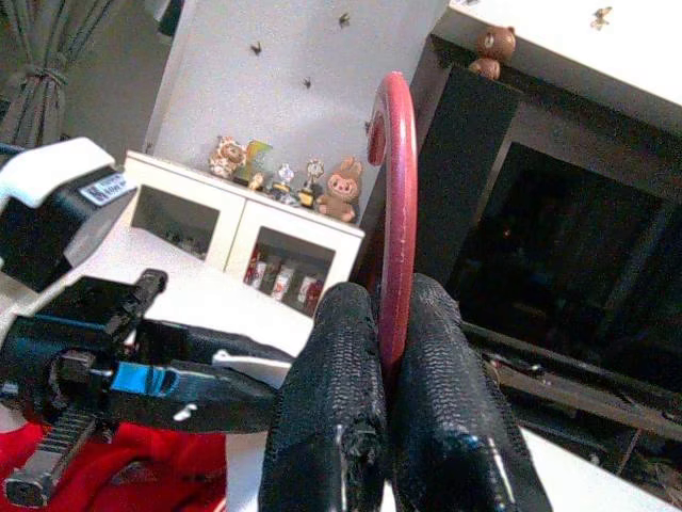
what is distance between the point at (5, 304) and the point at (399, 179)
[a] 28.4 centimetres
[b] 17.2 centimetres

b

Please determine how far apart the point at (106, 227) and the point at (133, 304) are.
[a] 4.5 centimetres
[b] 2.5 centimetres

a

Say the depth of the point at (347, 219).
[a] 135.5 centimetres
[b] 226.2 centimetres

a

